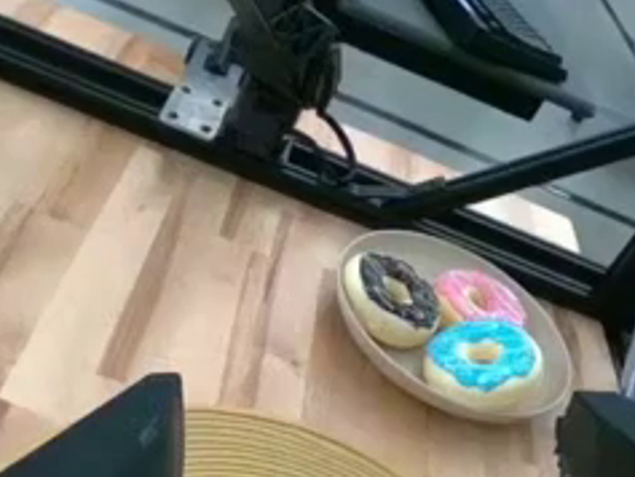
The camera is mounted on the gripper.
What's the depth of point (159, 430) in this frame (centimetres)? 8.8 centimetres
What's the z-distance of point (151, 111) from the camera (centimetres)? 75.3 centimetres
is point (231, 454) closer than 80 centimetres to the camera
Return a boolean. true
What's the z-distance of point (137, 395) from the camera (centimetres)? 9.7 centimetres
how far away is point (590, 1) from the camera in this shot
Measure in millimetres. 4079 millimetres
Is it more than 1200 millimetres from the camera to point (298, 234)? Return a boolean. false
